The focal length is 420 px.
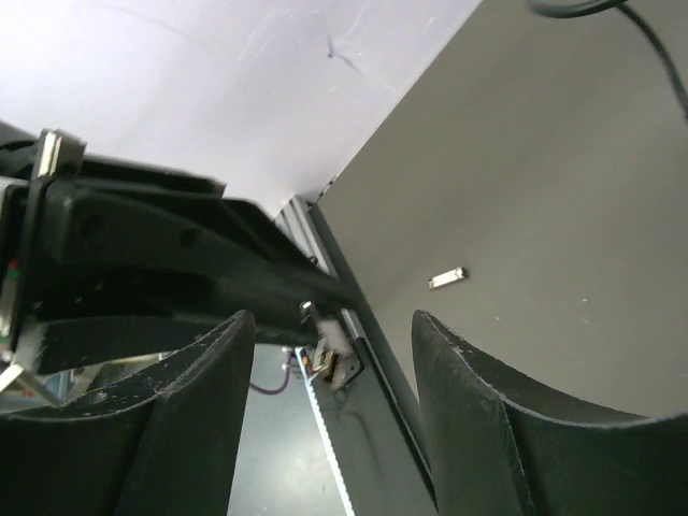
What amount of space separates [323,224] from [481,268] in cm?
33.8

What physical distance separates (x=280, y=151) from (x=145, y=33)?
0.915 ft

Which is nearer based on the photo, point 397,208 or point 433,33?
point 397,208

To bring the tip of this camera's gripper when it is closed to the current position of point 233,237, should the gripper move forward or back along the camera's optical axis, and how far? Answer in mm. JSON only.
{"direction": "forward", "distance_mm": 41}

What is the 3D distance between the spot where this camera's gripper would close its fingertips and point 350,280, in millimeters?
525

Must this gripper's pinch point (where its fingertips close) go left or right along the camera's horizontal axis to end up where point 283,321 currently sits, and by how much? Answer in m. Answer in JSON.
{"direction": "left", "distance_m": 0.023}

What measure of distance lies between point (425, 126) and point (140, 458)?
0.66m

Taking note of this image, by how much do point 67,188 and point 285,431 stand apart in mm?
625

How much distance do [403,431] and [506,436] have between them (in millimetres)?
498

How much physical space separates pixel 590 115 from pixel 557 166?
64mm

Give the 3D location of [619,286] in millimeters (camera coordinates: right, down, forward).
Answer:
(264, 24, 398)

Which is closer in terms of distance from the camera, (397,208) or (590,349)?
(590,349)

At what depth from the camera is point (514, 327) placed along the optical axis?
0.46m

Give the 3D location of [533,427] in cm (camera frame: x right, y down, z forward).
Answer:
(2.6, 2.2, 5.7)

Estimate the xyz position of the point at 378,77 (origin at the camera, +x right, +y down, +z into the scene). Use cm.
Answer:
(6.2, -32.6, 74.5)

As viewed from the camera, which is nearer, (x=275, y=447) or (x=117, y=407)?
(x=117, y=407)

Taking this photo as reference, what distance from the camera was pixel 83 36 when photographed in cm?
56.5

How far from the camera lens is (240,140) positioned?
0.74 m

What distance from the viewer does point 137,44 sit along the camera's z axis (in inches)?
23.31

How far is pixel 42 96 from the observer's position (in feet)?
1.96

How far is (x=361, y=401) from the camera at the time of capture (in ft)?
1.90

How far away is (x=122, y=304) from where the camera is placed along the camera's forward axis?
0.16 metres

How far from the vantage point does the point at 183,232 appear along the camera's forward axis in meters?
0.15

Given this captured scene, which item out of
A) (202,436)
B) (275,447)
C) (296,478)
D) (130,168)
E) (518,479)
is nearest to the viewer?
(518,479)

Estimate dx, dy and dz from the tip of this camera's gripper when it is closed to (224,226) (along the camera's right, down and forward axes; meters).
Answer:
(-0.051, -0.036, 0.042)

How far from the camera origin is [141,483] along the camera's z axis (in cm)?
6.3

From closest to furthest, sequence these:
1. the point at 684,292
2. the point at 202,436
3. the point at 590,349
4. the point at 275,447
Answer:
the point at 202,436 < the point at 684,292 < the point at 590,349 < the point at 275,447
